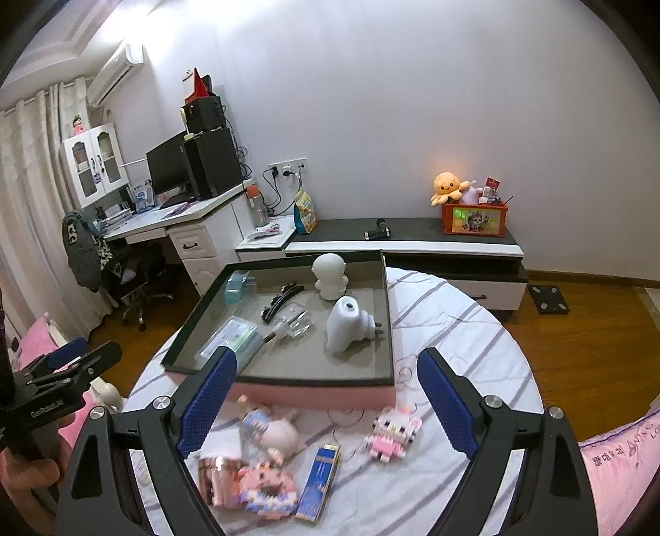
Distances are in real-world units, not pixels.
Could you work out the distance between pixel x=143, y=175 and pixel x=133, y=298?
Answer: 109.1 cm
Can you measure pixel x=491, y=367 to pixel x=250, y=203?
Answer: 146.7 cm
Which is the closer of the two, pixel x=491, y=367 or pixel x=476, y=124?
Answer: pixel x=491, y=367
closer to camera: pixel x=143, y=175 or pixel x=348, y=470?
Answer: pixel x=348, y=470
